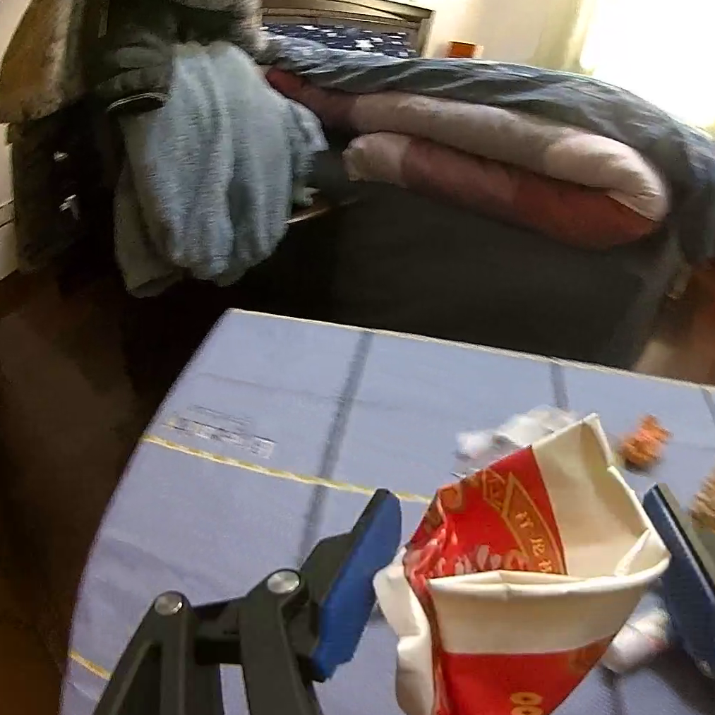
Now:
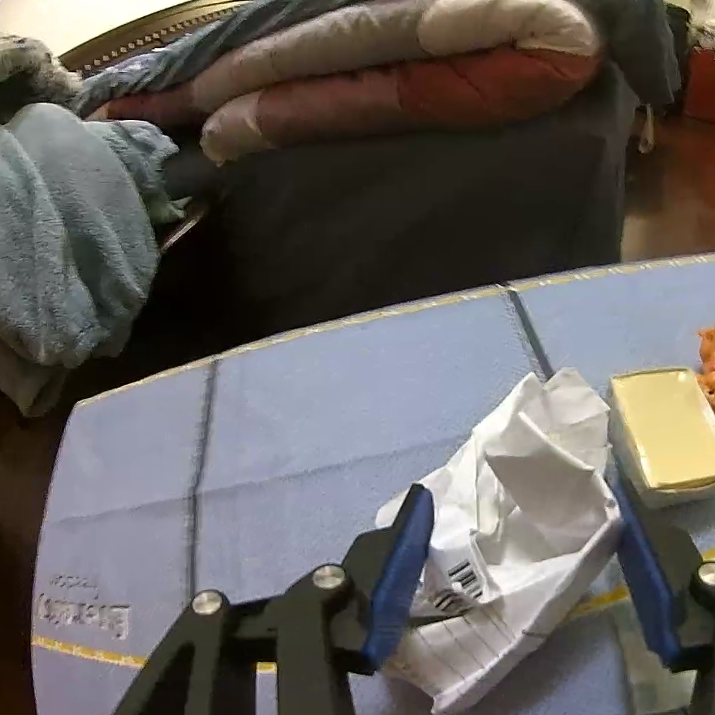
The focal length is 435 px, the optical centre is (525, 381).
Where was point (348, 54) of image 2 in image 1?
[488, 147]
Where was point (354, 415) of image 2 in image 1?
[455, 393]
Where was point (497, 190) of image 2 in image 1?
[557, 292]
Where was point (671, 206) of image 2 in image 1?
[695, 344]
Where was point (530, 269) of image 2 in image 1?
[563, 355]
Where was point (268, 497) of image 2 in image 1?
[396, 414]
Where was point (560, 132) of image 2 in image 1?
[615, 266]
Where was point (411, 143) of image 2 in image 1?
[509, 234]
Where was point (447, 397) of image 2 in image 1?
[507, 402]
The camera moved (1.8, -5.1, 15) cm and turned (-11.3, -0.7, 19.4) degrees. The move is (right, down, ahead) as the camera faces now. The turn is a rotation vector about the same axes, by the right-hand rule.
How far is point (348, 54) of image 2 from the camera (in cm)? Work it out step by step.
In image 1: (488, 147)
Lens distortion: too large to triangulate
Depth ≈ 34.9 cm
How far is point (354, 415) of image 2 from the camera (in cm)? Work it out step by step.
In image 1: (455, 393)
Lens distortion: too large to triangulate
Depth ≈ 17.1 cm
